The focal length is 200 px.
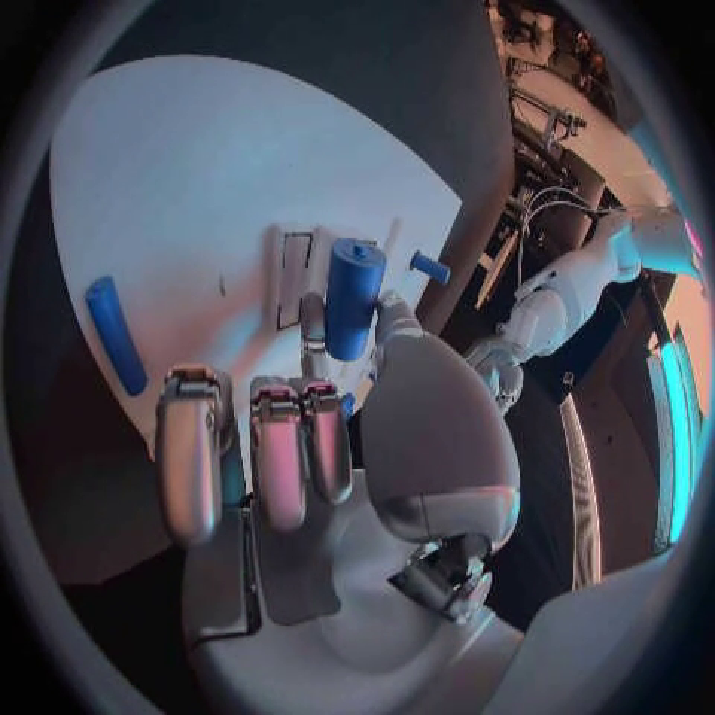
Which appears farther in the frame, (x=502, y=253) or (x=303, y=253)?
(x=502, y=253)

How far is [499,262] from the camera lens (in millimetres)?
1208

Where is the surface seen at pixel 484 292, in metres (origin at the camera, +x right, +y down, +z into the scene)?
(1.053, -0.406, 1.376)

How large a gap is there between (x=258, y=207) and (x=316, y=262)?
4.5 cm

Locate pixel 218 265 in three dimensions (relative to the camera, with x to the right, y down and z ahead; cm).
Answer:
(-7.3, -3.9, 8.9)

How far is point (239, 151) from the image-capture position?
0.06 meters

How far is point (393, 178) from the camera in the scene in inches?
5.38

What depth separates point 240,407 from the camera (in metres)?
0.16

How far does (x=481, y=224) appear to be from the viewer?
1.224 feet

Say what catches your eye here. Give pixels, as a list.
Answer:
- blue cylinder (353,297)

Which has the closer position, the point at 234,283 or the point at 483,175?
the point at 234,283

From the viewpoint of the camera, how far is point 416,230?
0.20 m

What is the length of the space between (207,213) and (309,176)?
0.191 feet

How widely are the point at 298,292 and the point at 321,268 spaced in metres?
0.02

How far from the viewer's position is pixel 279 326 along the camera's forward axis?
0.13 metres

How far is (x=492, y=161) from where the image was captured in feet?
0.79

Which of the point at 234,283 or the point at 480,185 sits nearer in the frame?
the point at 234,283

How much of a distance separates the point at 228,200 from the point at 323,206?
0.06 metres
